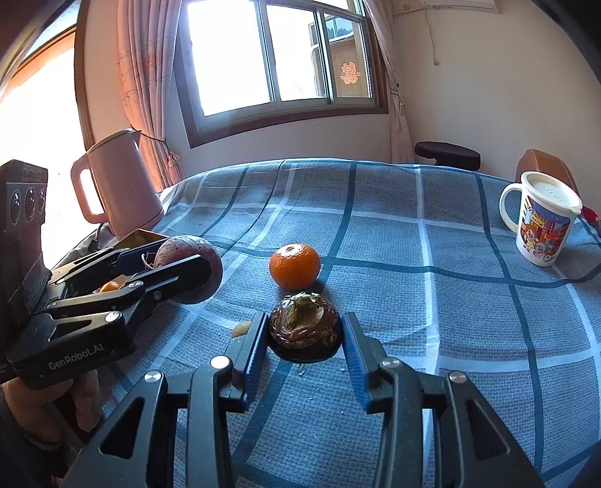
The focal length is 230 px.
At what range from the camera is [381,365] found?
0.241 feet

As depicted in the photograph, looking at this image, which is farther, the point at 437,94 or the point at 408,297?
the point at 437,94

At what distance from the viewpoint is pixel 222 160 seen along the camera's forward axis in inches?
45.38

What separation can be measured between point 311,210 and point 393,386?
0.961 feet

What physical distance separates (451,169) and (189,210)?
0.481m

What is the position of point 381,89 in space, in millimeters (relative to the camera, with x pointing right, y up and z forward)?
(744, 1615, 1664)

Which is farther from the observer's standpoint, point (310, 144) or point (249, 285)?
point (310, 144)

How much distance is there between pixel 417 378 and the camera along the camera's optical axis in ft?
0.213

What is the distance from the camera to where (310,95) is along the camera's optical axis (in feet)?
4.657

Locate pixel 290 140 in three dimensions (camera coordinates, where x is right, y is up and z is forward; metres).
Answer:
(-0.084, 0.771, 1.369)

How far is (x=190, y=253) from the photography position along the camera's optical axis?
0.135m

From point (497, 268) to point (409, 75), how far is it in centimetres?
250.6

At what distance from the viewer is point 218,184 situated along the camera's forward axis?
425mm

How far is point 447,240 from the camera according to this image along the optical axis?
0.808ft

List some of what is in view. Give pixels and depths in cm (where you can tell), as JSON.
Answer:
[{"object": "blue checked tablecloth", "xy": [412, 293], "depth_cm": 19.1}, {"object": "dark brown fruit", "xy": [304, 325], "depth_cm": 10.6}, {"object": "pink kettle", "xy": [120, 181], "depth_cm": 34.5}, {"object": "orange tangerine", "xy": [295, 267], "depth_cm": 20.1}, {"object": "lidded cartoon mug", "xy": [540, 221]}]

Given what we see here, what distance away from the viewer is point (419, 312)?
17.1 cm

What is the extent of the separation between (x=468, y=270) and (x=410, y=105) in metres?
2.460

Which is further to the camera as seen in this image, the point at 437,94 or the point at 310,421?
the point at 437,94
